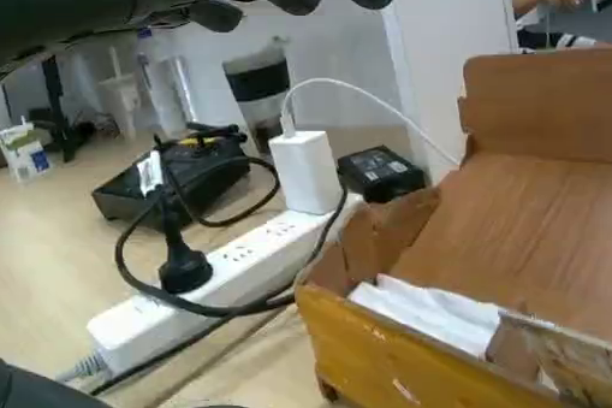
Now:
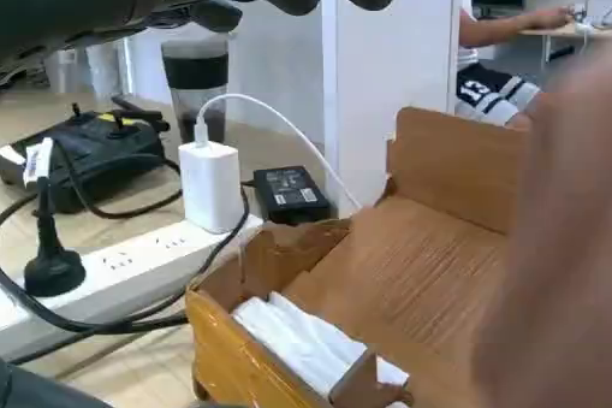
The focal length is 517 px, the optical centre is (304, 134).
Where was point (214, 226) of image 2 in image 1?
[318, 208]
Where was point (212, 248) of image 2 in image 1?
[321, 228]
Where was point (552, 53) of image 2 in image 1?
[599, 3]
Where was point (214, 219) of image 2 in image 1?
[317, 200]
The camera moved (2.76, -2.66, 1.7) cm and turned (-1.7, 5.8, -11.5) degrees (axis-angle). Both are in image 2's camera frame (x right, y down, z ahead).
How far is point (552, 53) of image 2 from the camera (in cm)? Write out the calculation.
Match in image 1: (599, 3)
Lens distortion: small
Corrected for the turn = (599, 3) rotated by (1.7, -5.8, 11.5) degrees = (555, 48)
Shift in y = 48 - 53 = -5 px, too small to triangulate
Estimated depth ≈ 217.5 cm
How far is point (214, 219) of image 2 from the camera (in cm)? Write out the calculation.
Match in image 1: (317, 200)
Lens distortion: small
Corrected for the turn = (317, 200) rotated by (1.7, -5.8, 11.5) degrees = (253, 181)
Shift in x = 253 - 214 = 39 px
Pixels from centre = 253 - 304 = -51 px
Depth = (focal length × move right - pixels from centre × move ahead) / shift = (517 × 2.76 - (-51) × 1.7) / 39 = (1426.92 - (-86.7)) / 39 = 1513.62 / 39 = 38.8 cm
